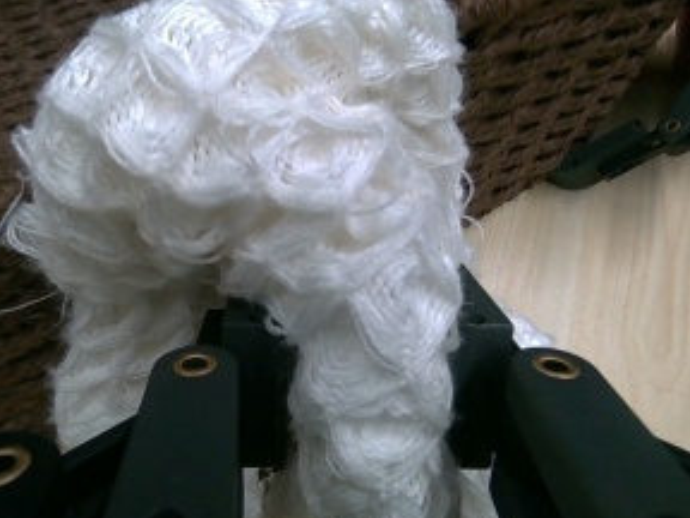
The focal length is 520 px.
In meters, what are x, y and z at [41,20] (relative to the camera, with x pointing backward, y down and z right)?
(-0.264, -0.130, -0.165)

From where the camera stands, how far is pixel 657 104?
0.951ft

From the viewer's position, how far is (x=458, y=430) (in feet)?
0.264

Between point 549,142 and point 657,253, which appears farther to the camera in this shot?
point 657,253

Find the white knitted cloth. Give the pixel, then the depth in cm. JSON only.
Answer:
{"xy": [269, 185], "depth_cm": 6.5}

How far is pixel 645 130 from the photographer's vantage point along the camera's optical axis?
224mm

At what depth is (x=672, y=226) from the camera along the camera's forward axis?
9.83 inches

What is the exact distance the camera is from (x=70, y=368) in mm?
89

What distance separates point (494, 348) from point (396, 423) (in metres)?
0.019

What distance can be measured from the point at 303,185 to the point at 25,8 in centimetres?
29.4

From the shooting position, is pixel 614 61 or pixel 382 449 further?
pixel 614 61

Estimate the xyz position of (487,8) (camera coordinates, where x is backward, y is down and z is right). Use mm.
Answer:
(-120, -57, 32)

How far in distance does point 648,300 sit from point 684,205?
60 millimetres

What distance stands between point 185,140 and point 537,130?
0.166 m

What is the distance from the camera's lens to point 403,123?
74 mm

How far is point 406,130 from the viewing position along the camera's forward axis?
74mm

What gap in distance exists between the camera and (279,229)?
0.226 feet

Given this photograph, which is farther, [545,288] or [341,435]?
[545,288]
